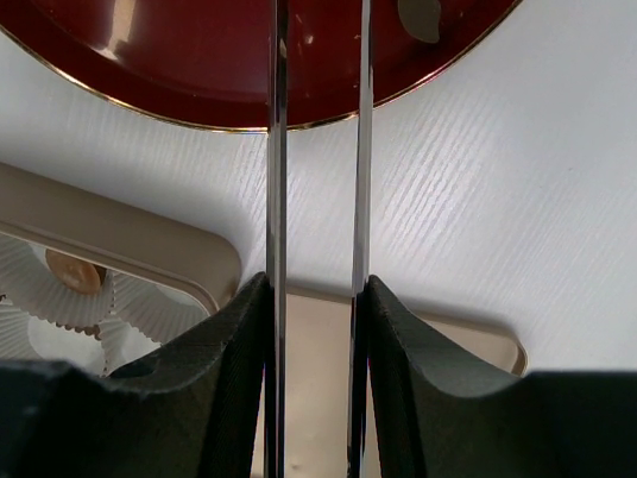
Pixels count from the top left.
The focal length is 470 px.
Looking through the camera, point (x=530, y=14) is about 21 cm away.
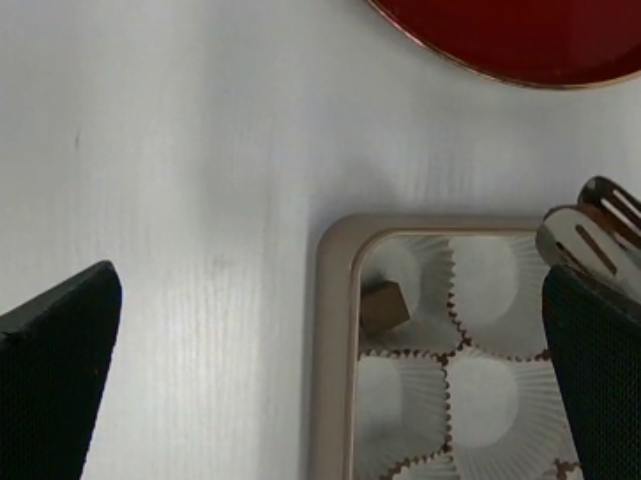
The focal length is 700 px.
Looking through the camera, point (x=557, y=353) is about 14 cm away.
